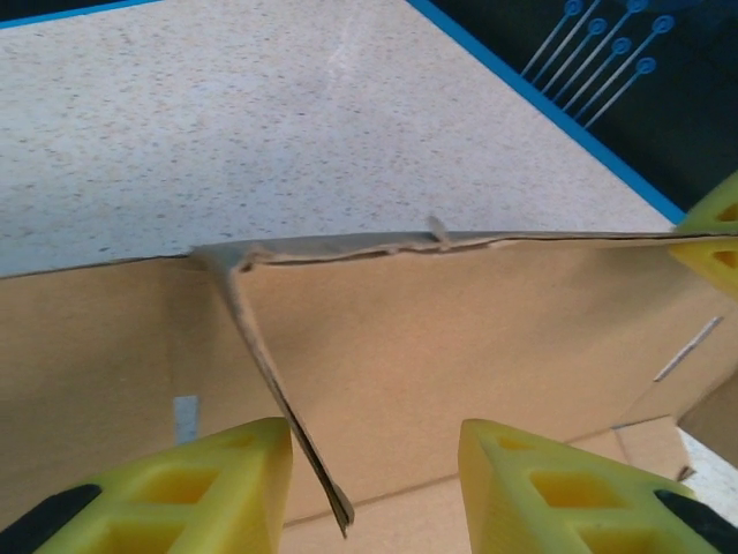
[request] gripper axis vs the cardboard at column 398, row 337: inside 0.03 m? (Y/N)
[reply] Y
